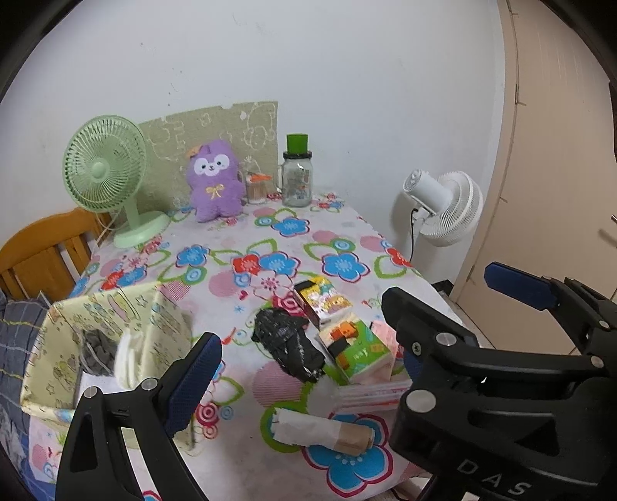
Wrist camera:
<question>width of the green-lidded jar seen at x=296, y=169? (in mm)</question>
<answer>I'd put it at 78 mm.</answer>
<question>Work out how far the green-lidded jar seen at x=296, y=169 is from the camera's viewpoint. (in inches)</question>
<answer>That's 21.2 in.</answer>
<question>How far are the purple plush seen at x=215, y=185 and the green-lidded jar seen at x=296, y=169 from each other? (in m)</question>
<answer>It comes to 0.200 m.</answer>
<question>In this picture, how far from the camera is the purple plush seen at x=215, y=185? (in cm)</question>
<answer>Approximately 51.0 cm.</answer>
